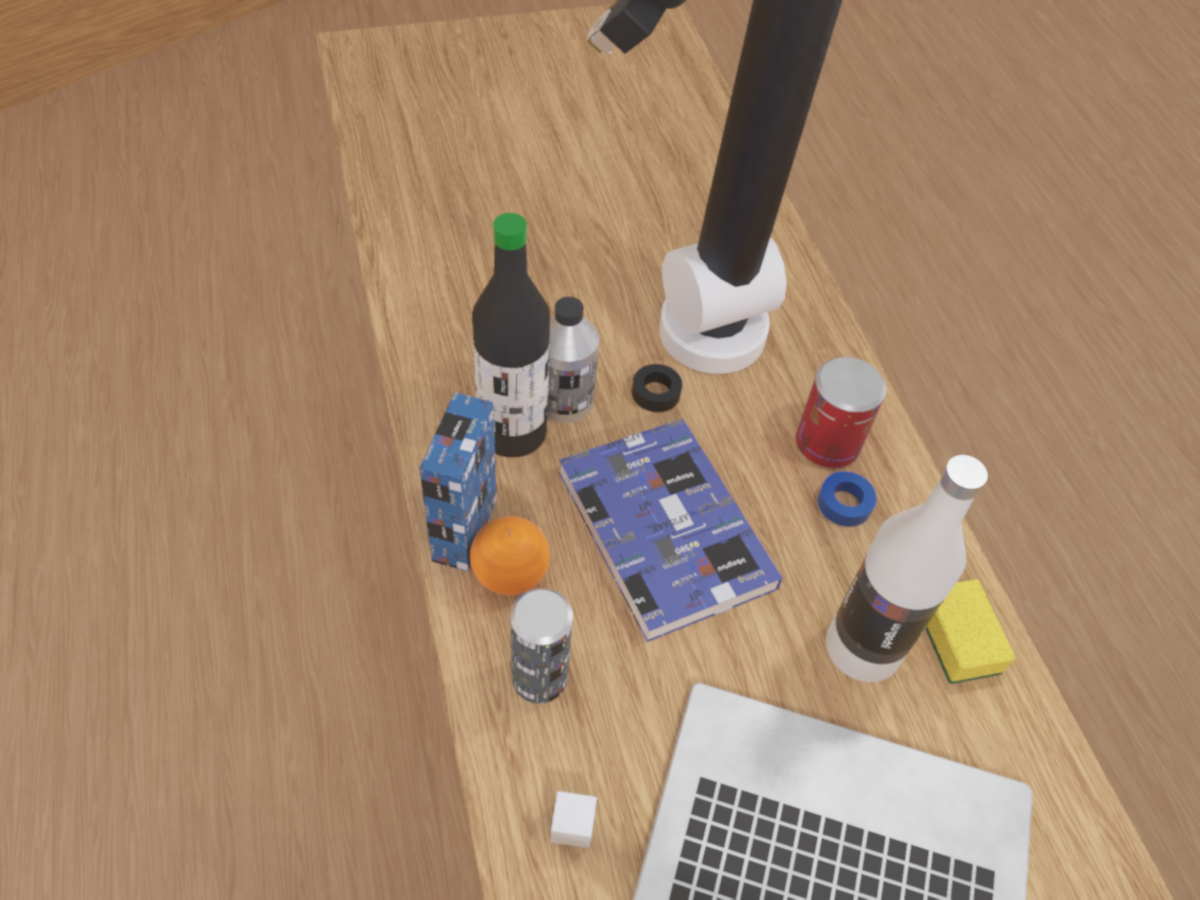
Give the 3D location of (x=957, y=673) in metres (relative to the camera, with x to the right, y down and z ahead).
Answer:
(0.340, 0.213, 1.008)

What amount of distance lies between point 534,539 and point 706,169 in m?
0.681

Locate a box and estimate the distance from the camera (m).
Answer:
(459, 479), 0.936 m

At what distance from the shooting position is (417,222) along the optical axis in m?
1.366

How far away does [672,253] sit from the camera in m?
1.182

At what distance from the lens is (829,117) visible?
2724mm

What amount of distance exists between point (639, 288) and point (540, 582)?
0.433 m

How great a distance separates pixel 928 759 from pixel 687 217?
29.73 inches

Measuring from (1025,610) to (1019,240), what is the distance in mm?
1000

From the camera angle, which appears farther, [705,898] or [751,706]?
[751,706]

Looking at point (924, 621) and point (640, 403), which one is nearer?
point (924, 621)

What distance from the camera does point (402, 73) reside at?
1550mm

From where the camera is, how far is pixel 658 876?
894mm

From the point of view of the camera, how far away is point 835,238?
245.4cm

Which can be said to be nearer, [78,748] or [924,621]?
[924,621]

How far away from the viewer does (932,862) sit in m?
0.914

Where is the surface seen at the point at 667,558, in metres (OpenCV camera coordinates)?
(0.068, 0.109, 1.064)

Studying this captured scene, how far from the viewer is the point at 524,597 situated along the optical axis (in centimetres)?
90.6
